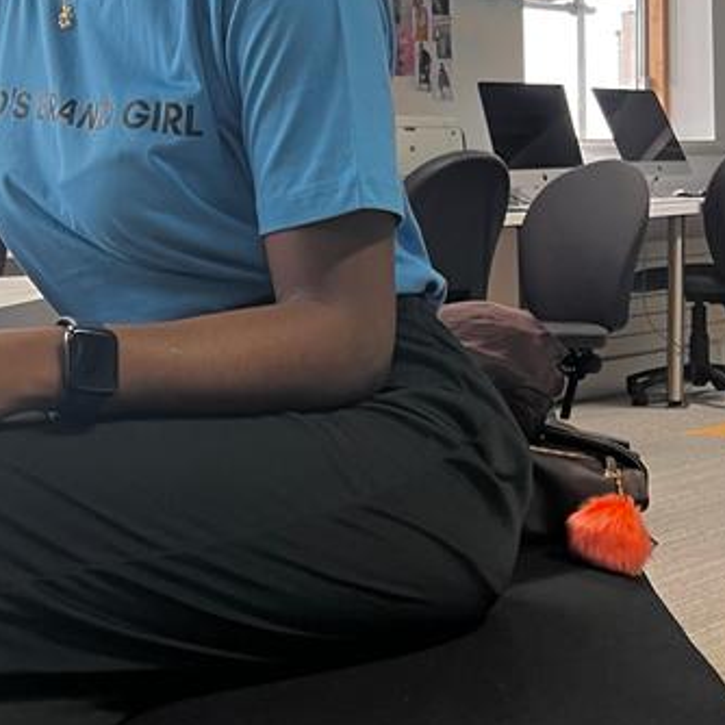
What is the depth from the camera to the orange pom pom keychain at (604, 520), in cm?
138.3
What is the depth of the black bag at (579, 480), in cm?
150.3
